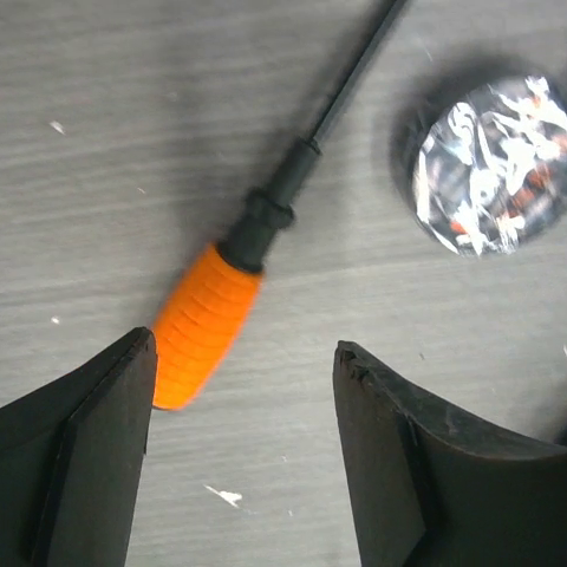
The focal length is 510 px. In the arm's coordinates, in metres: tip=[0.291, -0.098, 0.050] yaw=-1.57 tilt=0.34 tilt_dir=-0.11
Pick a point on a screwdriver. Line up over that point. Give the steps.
Screwdriver: at (209, 304)
Spot straight below the gripper: (240, 310)
Error right in the picture ~ -0.010 m
Error up in the picture ~ 0.003 m
Picture right, in the arm's axes = (cos(yaw), sin(yaw)) = (cos(-1.57), sin(-1.57)) = (0.001, -1.000)
Picture up, in the arm's axes = (-sin(yaw), cos(yaw)) = (1.000, 0.001)
Move = error right * picture right + error up * picture up = -0.010 * (0.001, -1.000) + 0.003 * (1.000, 0.001) = (0.003, 0.010) m
Target = tip + move = (0.291, -0.098) + (0.003, 0.010) = (0.294, -0.088) m
Distance to move = sqrt(0.003**2 + 0.010**2) = 0.010 m
Lined up before the move (within 0.02 m)? 0.010 < 0.02, so yes
